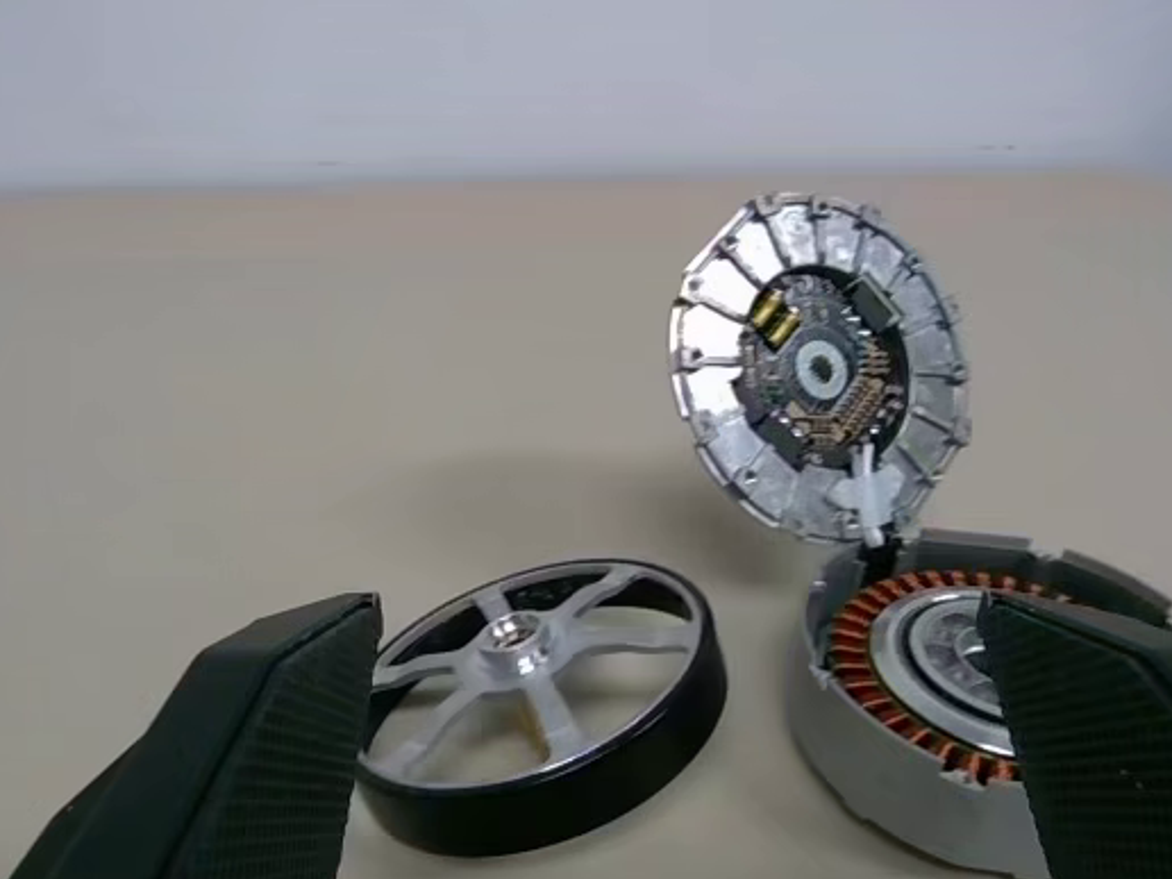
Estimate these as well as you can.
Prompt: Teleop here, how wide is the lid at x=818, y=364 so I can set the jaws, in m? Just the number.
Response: 0.086

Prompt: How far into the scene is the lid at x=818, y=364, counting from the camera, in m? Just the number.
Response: 0.235

